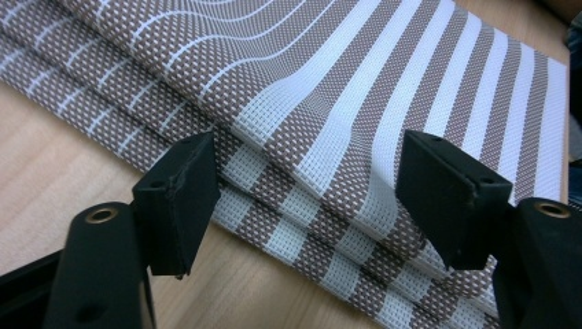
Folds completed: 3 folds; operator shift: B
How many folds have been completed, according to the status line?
3 folds have been completed.
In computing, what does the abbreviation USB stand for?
Universal Serial Bus
How far is the mats at (357, 82) from the surface at (209, 298), in mm?
roughly 122 millimetres
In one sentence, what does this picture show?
It shows a stack of brown and white striped woven material on a light wood-look surface, with a black gripper in front of it.
What is the true 3D distance from the surface at (88, 136) to the surface at (166, 281), in mm?
About 61 millimetres.
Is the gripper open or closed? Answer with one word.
Open
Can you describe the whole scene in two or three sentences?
Layers of woven, mat-like material in brown and white lie on a light wood-look surface. The top layer has pale stripes, thin on one side and wide on the other, and it ripples in places. Two black gripper fingers reach in from the left and right edges of the view.
Report the depth value at the surface at (128, 98). Give it in mm.
108 millimetres from the camera.
